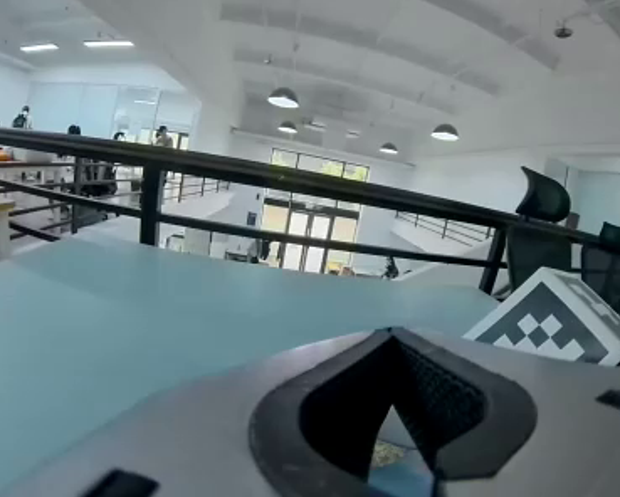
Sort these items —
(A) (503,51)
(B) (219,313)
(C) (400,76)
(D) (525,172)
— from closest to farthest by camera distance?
(B) (219,313)
(D) (525,172)
(A) (503,51)
(C) (400,76)

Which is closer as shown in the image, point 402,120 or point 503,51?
point 503,51

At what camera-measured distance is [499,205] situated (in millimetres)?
4192

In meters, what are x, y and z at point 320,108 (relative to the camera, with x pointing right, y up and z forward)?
(0.225, 3.671, 5.927)

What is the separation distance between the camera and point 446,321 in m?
0.516

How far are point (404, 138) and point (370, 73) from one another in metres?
2.241

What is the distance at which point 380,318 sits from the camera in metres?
0.501

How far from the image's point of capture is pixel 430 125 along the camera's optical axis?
5.749 metres

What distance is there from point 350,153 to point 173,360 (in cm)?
705.5

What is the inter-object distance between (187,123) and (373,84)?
437.3cm

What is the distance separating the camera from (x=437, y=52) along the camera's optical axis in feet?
10.913

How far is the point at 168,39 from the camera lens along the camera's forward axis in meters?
2.612

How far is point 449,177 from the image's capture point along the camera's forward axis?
18.398 feet

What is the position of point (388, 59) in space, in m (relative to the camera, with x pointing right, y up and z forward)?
(1.519, 3.654, 3.876)

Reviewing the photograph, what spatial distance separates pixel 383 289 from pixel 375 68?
17.926 ft

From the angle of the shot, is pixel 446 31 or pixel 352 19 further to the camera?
pixel 352 19

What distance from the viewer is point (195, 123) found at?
15.043 ft

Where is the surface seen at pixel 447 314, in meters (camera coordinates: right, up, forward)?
(0.322, -0.168, 0.552)

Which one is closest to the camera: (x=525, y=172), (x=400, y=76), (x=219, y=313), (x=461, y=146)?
(x=219, y=313)

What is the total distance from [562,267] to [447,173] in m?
5.903

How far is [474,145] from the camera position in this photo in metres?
4.754

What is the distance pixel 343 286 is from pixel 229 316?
304 mm

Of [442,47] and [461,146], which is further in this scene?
[461,146]
